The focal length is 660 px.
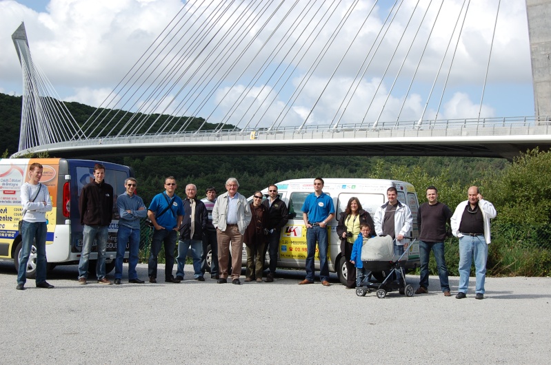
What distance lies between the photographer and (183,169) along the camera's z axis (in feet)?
198

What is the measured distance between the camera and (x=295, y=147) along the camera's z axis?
139 feet

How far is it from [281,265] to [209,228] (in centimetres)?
132

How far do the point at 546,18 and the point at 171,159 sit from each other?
42.6 metres

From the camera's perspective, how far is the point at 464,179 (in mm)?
43562

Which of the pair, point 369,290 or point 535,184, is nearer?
point 369,290

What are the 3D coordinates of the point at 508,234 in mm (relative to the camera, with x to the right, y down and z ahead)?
(4943, 1104, 14008)

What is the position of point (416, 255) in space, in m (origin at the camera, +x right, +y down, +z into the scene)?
(2.14, 1.12, 10.07)

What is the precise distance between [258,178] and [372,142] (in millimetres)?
19157

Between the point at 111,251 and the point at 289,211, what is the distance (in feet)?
9.38

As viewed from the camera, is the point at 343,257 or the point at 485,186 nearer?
the point at 343,257

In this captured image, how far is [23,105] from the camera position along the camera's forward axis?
62219 mm

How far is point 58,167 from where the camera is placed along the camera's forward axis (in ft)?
31.0

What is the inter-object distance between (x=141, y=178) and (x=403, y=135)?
98.5 feet

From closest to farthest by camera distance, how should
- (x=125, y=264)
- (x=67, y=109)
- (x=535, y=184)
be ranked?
(x=125, y=264), (x=535, y=184), (x=67, y=109)

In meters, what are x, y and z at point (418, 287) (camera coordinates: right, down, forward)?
(2.09, 1.54, 9.68)

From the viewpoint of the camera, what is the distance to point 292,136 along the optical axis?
135 ft

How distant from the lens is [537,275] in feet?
41.7

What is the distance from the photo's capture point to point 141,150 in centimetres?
5288

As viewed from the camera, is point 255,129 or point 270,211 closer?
point 270,211

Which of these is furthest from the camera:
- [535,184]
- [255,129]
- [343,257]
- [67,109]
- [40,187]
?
[67,109]

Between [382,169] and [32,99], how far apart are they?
41604 mm

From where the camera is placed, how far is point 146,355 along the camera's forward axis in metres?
4.85
